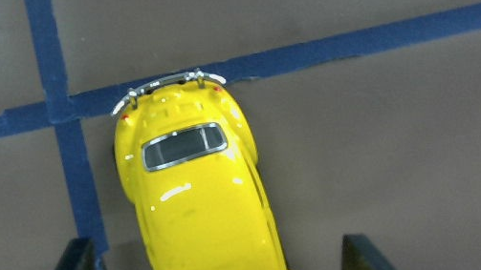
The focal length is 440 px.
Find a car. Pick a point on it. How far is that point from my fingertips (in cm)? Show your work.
Where the fingertips would meet: pixel (215, 249), depth: about 16.0 cm
Car: pixel (185, 151), depth: about 13.5 cm
Forward = object depth - fingertip depth = 13.5 - 16.0 = -2.5 cm
Right of the fingertips: about -1.1 cm
Down from the fingertips: about -3.9 cm
Distance = sqrt(forward^2 + right^2 + down^2) = sqrt((-2.5)^2 + (-1.1)^2 + (-3.9)^2) = 4.8 cm
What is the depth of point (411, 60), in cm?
17.0
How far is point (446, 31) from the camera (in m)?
0.170
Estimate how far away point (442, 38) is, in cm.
17.0
